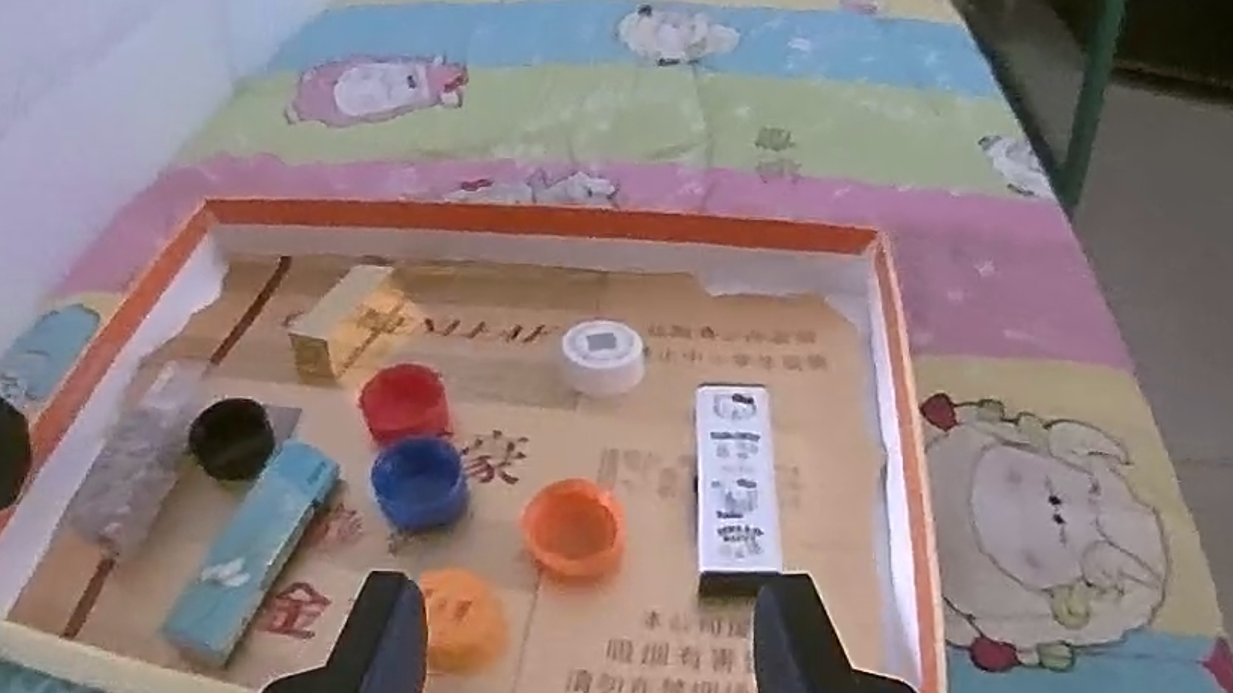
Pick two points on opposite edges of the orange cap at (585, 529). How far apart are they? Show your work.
Physical size ~ 3.1 cm
Endpoints: (522, 529), (623, 529)
Size in pixels = 623 - 522 = 101 px
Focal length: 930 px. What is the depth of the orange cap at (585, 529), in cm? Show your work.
Distance from the camera = focal length * physical size / size in pixels = 930 * 3.1 / 101 = 28.5 cm
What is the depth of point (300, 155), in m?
0.490
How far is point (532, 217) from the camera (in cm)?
38.0
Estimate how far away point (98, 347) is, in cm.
32.3
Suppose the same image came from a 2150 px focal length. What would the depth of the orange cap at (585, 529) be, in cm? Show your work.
Distance from the camera = focal length * physical size / size in pixels = 2150 * 3.1 / 101 = 66.0 cm
